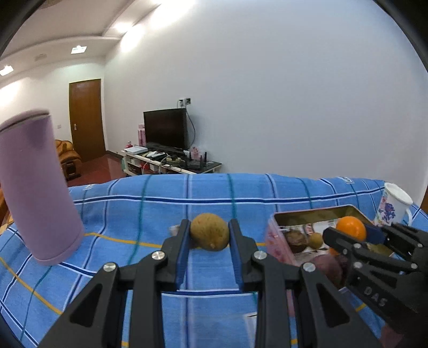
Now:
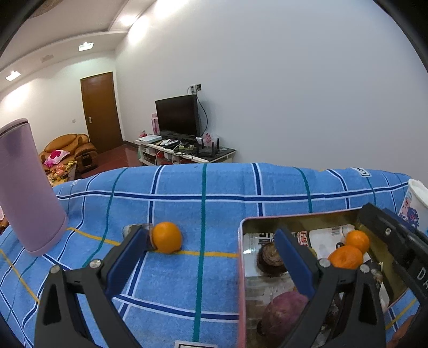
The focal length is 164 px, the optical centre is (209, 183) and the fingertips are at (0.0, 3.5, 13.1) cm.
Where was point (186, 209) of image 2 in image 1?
[219, 211]
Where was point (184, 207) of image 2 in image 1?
[217, 209]
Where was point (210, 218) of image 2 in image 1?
[240, 217]
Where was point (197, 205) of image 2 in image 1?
[227, 207]
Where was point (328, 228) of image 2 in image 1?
[325, 221]
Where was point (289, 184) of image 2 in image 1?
[295, 189]
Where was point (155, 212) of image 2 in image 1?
[191, 214]
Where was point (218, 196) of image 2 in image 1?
[243, 199]
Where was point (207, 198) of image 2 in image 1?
[235, 201]
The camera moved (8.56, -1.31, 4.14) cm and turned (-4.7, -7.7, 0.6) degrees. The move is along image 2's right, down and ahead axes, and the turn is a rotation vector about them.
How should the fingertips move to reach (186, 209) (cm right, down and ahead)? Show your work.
In image 1: (219, 211)
Lens distortion: small
Corrected for the turn = (219, 211) rotated by (4.7, 7.7, -0.6) degrees = (241, 197)
Shift in x = 241 − 186 = 55 px
Pixels from centre = 241 − 209 = 32 px
Depth = (focal length × move right − pixels from centre × move ahead) ÷ shift = (164 × 8.56 − 32 × 4.14) ÷ 55 = (1403.84 − 132.48) ÷ 55 = 1271.36 ÷ 55 = 23.1 cm
Right of the camera = (x − centre x) × depth ÷ focal length = (186 − 209) × 23.1 ÷ 164 = -3.2 cm
Down from the camera = (y − centre y) × depth ÷ focal length = (209 − 183) × 23.1 ÷ 164 = 3.7 cm
Offset = (right, down, depth) − fingertips = (-3.2, 3.7, 23.1) − (0.0, 3.5, 13.1) = (-3.2, 0.2, 10.0) cm
Between the fingers? no
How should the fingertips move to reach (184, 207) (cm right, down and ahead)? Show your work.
In image 1: (217, 209)
Lens distortion: small
Corrected for the turn = (217, 209) rotated by (4.7, 7.7, -0.6) degrees = (239, 195)
Shift in x = 239 − 184 = 55 px
Pixels from centre = 239 − 209 = 30 px
Depth = (focal length × move right − pixels from centre × move ahead) ÷ shift = (164 × 8.56 − 30 × 4.14) ÷ 55 = (1403.84 − 124.2) ÷ 55 = 1279.64 ÷ 55 = 23.3 cm
Right of the camera = (x − centre x) × depth ÷ focal length = (184 − 209) × 23.3 ÷ 164 = -3.6 cm
Down from the camera = (y − centre y) × depth ÷ focal length = (207 − 183) × 23.3 ÷ 164 = 3.4 cm
Offset = (right, down, depth) − fingertips = (-3.6, 3.4, 23.3) − (0.0, 3.5, 13.1) = (-3.6, -0.1, 10.2) cm
Between the fingers? no
